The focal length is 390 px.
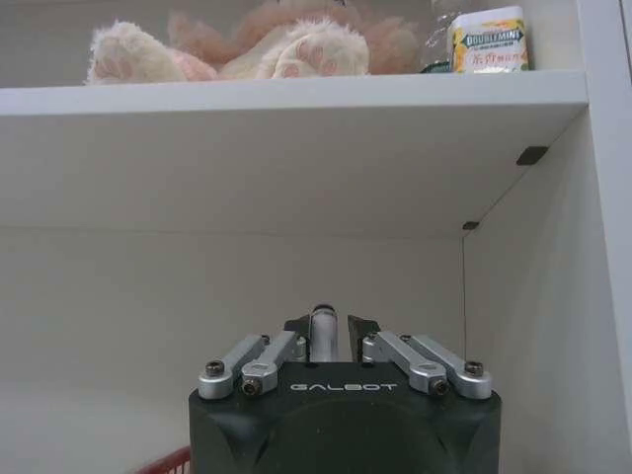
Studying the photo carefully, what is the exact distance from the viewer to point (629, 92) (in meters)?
0.165

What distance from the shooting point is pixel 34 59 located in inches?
20.67

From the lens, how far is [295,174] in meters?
0.261

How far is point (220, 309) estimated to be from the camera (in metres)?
0.412

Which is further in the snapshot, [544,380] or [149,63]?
[149,63]

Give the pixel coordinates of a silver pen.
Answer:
(324, 331)

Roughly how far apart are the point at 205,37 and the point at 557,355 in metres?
0.366

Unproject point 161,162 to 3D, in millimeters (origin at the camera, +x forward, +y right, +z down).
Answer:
(256, -99, -52)

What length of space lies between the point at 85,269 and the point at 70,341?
0.081 metres

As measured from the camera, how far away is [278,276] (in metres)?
0.412

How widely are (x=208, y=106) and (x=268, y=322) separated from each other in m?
0.259

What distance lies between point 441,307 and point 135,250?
0.339 m

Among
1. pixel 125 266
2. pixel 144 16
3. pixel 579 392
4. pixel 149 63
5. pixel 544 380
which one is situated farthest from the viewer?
pixel 144 16

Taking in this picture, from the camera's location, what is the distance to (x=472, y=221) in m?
0.333

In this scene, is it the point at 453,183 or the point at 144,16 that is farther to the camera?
the point at 144,16

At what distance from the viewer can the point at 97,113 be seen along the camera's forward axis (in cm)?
20.4

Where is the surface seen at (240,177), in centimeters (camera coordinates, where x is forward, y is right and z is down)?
(27.3, -4.9, -4.5)

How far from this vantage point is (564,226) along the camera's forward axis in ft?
0.612
